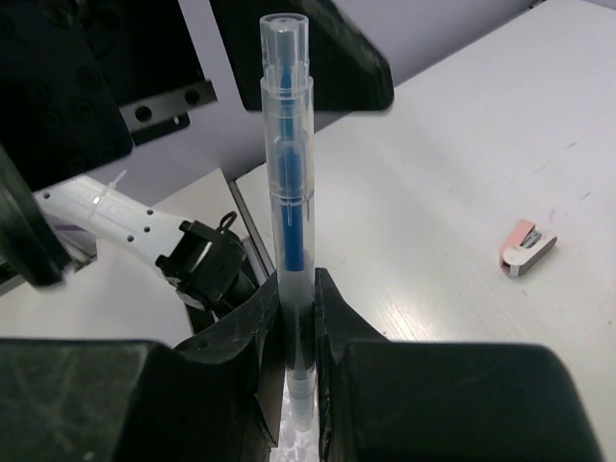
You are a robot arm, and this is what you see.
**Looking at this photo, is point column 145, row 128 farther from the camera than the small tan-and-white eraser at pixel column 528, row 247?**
No.

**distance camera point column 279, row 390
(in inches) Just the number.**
4.5

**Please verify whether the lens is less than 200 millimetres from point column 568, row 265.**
No.

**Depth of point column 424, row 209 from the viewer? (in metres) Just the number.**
0.518

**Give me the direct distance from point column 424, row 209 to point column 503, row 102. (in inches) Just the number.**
9.2

